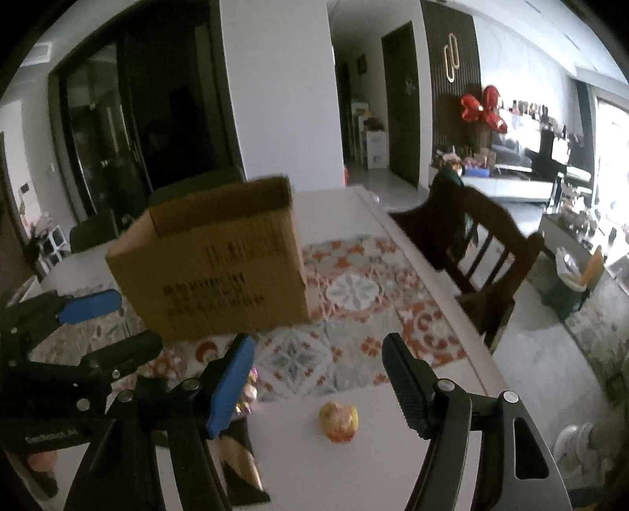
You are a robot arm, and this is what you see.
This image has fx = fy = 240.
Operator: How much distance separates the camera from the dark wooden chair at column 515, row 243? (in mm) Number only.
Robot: 335
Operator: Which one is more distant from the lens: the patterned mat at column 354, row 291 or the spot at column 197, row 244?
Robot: patterned mat at column 354, row 291
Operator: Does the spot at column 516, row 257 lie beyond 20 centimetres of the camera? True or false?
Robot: True.
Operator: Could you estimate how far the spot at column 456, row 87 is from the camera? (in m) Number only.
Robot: 1.610
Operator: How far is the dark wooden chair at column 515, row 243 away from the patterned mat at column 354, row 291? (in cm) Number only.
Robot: 32.0
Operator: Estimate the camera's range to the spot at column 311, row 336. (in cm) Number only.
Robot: 28.7
